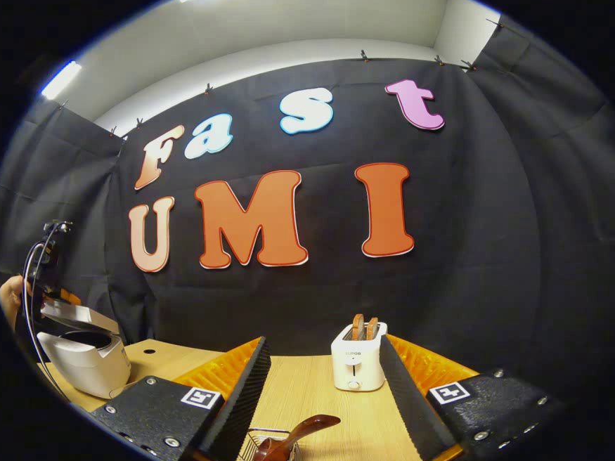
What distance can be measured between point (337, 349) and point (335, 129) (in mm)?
733

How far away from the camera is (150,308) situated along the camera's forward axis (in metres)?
0.823

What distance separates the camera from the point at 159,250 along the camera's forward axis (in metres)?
0.769

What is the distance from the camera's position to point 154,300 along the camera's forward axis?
78.2cm

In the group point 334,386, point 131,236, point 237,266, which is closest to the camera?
point 334,386

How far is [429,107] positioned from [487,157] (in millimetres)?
296

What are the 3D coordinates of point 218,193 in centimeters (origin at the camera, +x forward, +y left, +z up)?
(72.2, 30.6, 14.5)

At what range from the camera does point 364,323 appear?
2.022 feet

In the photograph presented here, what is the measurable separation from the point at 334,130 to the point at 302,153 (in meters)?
0.143

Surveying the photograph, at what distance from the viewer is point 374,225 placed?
63.9 cm

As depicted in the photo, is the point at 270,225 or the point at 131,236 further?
the point at 131,236

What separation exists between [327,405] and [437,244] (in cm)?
60.6

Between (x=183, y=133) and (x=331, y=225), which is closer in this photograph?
(x=331, y=225)

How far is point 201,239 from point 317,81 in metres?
0.831

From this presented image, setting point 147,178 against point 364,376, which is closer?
point 364,376

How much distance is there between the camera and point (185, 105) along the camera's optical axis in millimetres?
937

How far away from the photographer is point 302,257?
0.667m

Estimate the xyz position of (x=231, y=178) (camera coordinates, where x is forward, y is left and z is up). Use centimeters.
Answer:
(72.8, 26.2, 20.5)

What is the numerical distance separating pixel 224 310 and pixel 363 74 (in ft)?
3.818

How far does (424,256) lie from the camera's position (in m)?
0.610

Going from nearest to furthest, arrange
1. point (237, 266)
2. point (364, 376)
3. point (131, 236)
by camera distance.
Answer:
point (364, 376)
point (237, 266)
point (131, 236)

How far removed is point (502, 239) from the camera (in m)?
0.509

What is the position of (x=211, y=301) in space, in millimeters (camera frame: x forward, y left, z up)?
(716, 346, -282)
